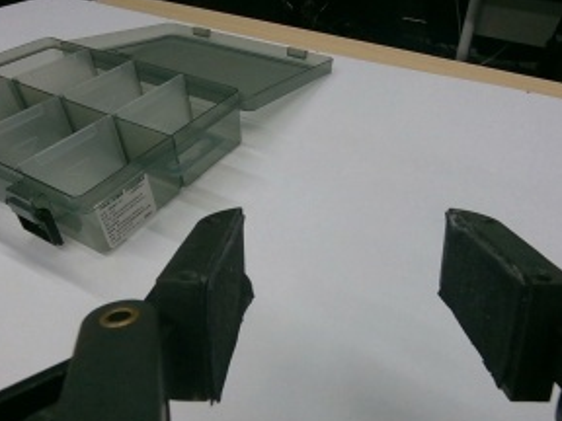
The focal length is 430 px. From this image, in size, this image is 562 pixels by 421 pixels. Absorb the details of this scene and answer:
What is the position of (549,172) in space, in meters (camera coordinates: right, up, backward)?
(0.178, 0.025, -0.270)

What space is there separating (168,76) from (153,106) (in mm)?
35

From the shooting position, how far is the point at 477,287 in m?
0.083

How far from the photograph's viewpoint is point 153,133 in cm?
24.7

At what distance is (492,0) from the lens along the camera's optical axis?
1.365m

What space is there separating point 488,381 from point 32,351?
7.75 inches

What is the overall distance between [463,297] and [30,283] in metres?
0.212

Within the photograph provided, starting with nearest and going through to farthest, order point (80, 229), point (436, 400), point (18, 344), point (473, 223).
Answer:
point (473, 223) < point (436, 400) < point (18, 344) < point (80, 229)

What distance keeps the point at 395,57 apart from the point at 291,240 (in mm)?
321

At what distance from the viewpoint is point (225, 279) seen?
8.3 centimetres

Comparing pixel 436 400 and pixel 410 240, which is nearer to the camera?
pixel 436 400

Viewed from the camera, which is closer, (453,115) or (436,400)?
(436,400)

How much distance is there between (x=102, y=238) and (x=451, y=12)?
1778 mm

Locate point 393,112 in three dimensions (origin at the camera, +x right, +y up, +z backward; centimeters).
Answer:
(9.0, 7.8, -33.3)

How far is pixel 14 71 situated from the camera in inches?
13.61

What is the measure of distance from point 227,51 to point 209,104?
0.146 meters

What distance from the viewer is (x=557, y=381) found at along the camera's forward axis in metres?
0.068

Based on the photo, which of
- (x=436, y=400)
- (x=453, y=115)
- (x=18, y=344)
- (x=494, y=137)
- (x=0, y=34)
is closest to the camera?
(x=436, y=400)

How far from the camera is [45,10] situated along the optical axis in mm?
536

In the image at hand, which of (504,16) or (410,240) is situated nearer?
(410,240)

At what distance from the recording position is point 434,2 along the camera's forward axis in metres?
1.633

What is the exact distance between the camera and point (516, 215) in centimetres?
24.2

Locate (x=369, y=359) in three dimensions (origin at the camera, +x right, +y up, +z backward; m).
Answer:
(0.039, -0.065, -0.181)
